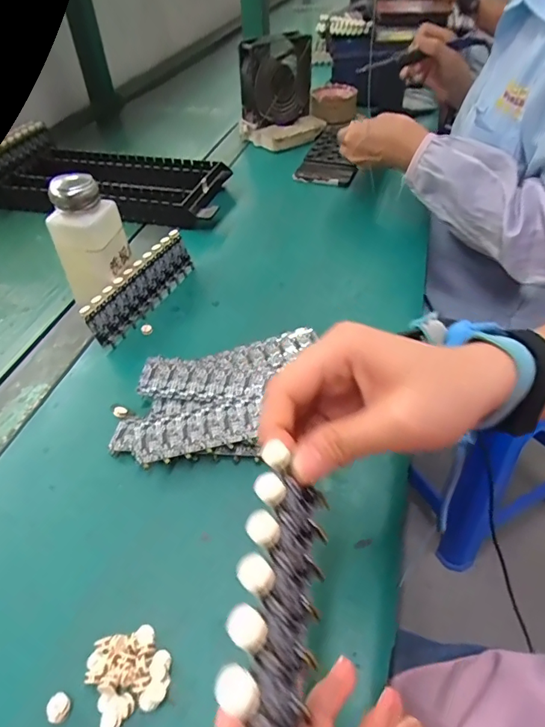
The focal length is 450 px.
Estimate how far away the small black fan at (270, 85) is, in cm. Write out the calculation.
Endpoints: (279, 34), (279, 125)
Actual size ≈ 14.7 cm
Apparent size = 125 - 34 = 91 px
Depth = focal length · actual size / apparent size = 450 · 14.7 / 91 = 72.7 cm
